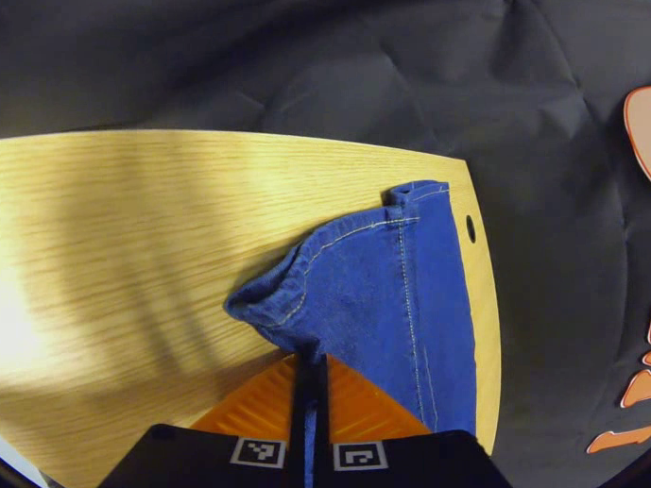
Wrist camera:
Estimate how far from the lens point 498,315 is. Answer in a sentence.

I'd estimate 718 mm.

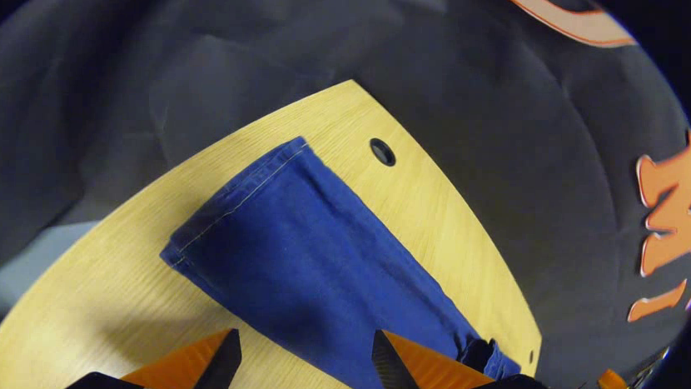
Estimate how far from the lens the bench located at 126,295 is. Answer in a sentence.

I'd estimate 134 mm.

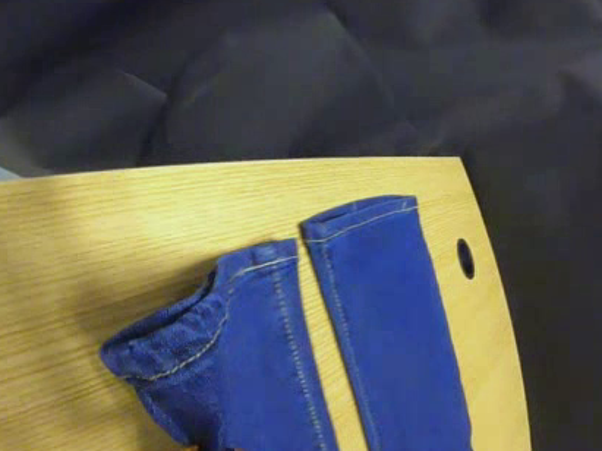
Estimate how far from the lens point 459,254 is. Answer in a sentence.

I'd estimate 575 mm.

